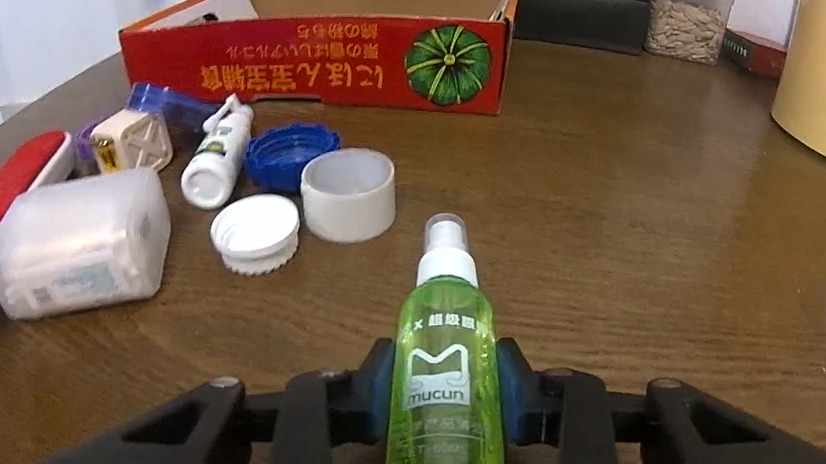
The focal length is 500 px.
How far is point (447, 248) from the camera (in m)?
0.170
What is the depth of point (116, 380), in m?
0.154
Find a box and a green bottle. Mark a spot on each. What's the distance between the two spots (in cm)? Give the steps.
Box: pixel (360, 41), depth ≈ 31.7 cm
Green bottle: pixel (445, 424), depth ≈ 10.7 cm
Offset across the image ≈ 18.3 cm
Depth offset = 31.7 − 10.7 = 21.0 cm
Distance = √(offset across the image² + depth offset²) = √(18.3² + 21.0²) = 27.9 cm
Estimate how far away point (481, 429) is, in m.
0.108
